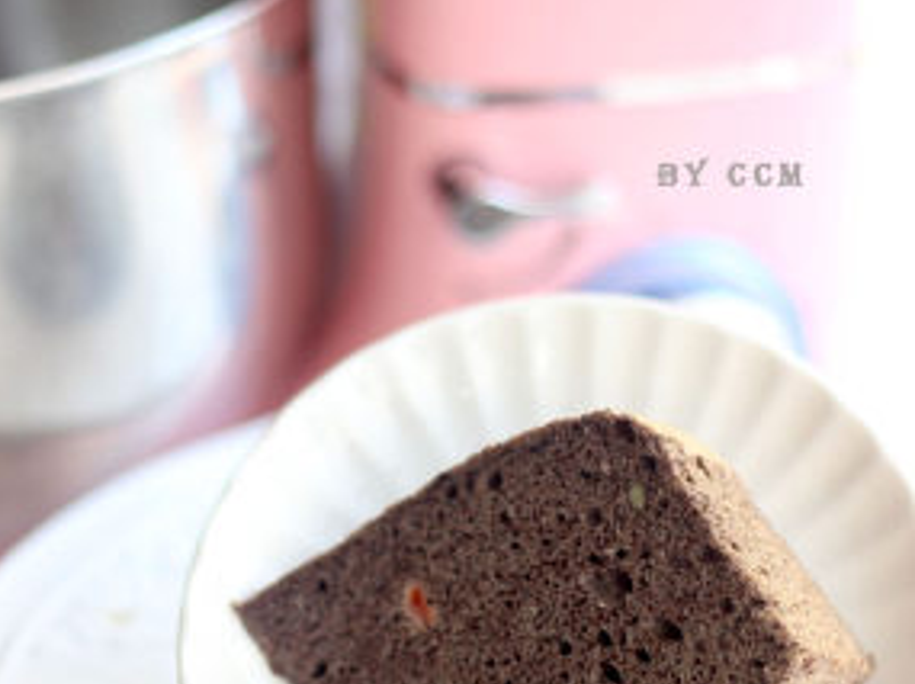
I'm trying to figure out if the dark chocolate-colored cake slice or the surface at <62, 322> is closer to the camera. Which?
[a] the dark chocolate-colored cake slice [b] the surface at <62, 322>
[a] the dark chocolate-colored cake slice
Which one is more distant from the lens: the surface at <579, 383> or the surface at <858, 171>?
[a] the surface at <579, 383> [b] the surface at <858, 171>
[b] the surface at <858, 171>
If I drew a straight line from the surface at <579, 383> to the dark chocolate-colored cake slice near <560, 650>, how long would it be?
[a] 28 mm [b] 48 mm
[b] 48 mm
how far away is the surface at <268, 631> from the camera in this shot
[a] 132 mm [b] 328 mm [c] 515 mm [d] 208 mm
[c] 515 mm
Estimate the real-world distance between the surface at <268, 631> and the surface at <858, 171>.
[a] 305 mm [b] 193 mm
[b] 193 mm
